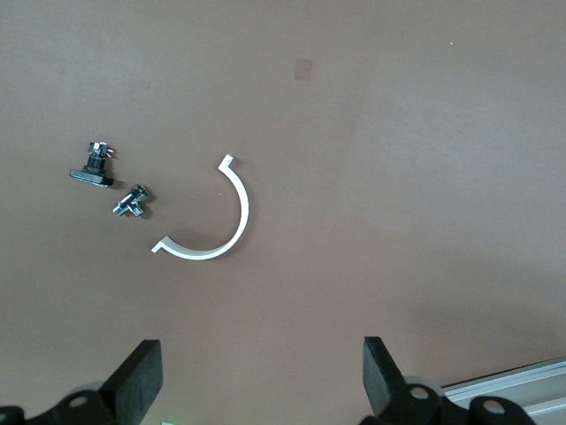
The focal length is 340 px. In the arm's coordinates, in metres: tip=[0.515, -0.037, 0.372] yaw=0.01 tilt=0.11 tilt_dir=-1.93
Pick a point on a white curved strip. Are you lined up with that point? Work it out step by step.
White curved strip: pixel (168, 243)
Going straight down, the gripper lands at: (288, 210)
Gap right in the picture ≈ -0.192 m
Gap up in the picture ≈ -0.050 m
Picture right, in the arm's axes = (cos(yaw), sin(yaw)) = (cos(0.01), sin(0.01)) = (1.000, 0.010)
Picture up, in the arm's axes = (-sin(yaw), cos(yaw)) = (-0.010, 1.000)
Move = gap right · picture right + gap up · picture up = -0.192 · (1.000, 0.010) + (-0.050) · (-0.010, 1.000) = (-0.192, -0.052) m
Goal = tip + move = (0.515, -0.037) + (-0.192, -0.052) = (0.323, -0.089) m
Length of the move = √((-0.192)² + (-0.052)²) = 0.199 m
Lined up (within 0.02 m)? 0.199 ≥ 0.02, so no
